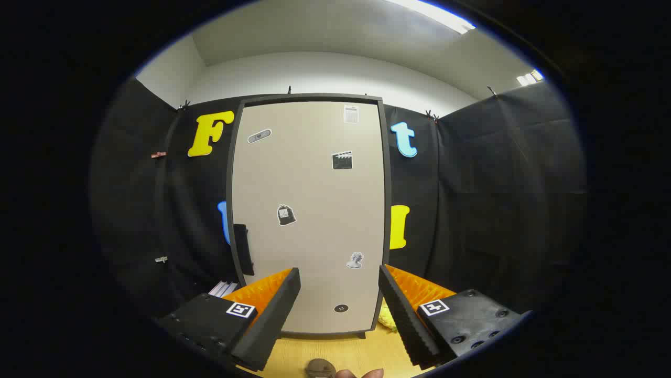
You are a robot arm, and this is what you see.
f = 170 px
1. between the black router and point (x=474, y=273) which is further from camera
black router not visible
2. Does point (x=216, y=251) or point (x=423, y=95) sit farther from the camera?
point (x=423, y=95)
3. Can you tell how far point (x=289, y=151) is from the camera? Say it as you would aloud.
fifteen inches
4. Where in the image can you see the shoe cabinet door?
(x=309, y=210)
